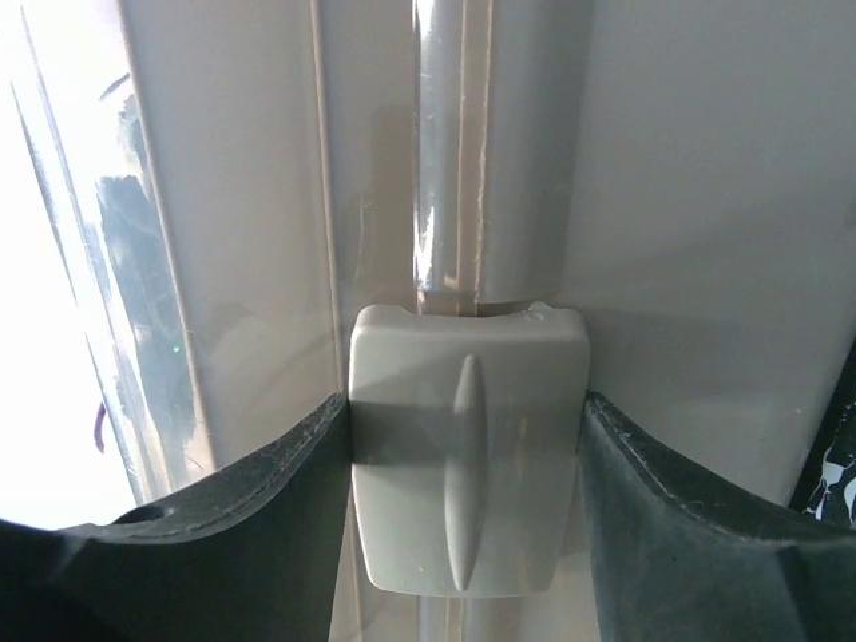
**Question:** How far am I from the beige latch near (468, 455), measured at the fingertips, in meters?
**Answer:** 0.017

